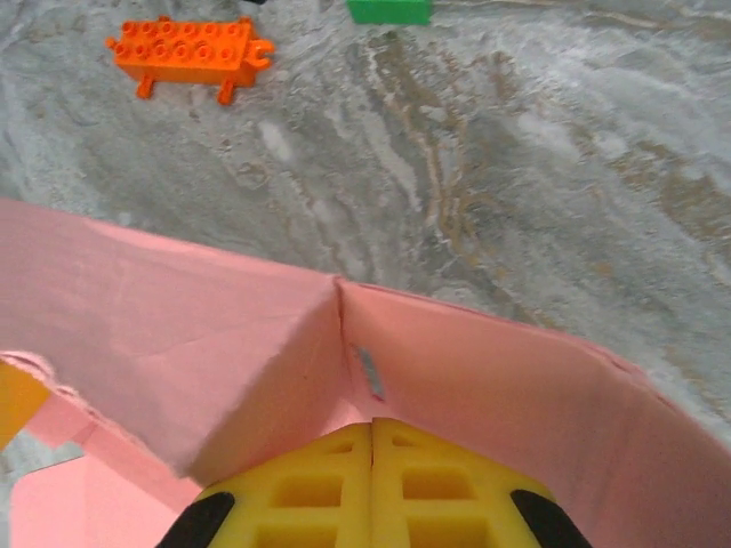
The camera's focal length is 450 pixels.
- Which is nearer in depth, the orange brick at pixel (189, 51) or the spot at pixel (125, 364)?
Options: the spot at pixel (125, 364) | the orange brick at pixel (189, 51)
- the spot at pixel (125, 364)
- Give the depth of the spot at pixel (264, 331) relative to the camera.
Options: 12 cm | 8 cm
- 8 cm
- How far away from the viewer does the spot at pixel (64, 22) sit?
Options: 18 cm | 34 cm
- 34 cm
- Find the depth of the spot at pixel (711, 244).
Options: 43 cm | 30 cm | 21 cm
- 21 cm
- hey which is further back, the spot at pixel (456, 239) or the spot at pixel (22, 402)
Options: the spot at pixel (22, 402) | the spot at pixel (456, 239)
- the spot at pixel (456, 239)
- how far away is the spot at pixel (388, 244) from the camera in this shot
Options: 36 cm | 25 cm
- 25 cm
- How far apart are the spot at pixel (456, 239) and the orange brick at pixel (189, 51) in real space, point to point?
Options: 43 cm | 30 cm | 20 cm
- 20 cm
